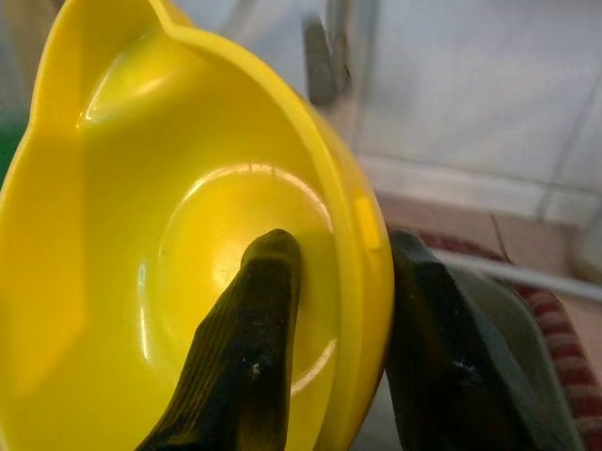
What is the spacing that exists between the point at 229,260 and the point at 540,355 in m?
0.23

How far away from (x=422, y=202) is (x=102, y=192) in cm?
31.5

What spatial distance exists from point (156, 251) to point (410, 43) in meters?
0.29

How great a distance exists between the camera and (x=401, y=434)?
0.218 ft

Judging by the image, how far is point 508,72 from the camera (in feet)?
1.05

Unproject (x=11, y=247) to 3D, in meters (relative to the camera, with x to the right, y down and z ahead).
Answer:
(-0.104, 0.009, 0.137)

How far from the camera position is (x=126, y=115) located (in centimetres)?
13.3

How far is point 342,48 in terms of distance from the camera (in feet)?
1.01

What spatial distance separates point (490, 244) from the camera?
32.8 centimetres

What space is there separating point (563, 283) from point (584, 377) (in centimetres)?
7.7

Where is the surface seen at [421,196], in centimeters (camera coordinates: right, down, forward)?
(12.8, -2.6, 39.1)

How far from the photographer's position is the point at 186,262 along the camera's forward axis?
0.14 m

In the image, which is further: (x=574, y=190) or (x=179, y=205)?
(x=574, y=190)

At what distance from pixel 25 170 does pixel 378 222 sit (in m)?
0.14

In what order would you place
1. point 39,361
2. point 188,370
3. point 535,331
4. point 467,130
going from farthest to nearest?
point 467,130
point 535,331
point 39,361
point 188,370

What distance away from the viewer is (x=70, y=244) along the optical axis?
0.475 feet

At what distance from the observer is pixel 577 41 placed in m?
0.30

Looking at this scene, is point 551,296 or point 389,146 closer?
point 551,296

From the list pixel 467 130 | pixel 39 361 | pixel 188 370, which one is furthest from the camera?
pixel 467 130

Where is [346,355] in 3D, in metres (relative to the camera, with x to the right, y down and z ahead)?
(0.008, 0.021, 0.059)

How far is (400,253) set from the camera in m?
0.07

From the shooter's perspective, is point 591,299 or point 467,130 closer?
point 591,299

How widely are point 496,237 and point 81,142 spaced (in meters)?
0.33
